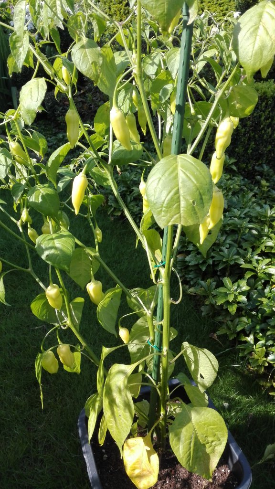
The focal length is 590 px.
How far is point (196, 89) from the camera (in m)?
1.107
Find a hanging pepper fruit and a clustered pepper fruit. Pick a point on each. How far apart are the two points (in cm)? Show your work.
Hanging pepper fruit: pixel (216, 207), depth ≈ 91.0 cm
Clustered pepper fruit: pixel (120, 127), depth ≈ 90.5 cm
Difference across the image ≈ 19.1 cm
Depth difference = 91.0 - 90.5 = 0.5 cm
Straight-line distance = sqrt(difference across the image^2 + depth difference^2) = sqrt(19.1^2 + 0.5^2) = 19.1 cm
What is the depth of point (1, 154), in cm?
110.9
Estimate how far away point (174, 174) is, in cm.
81.2
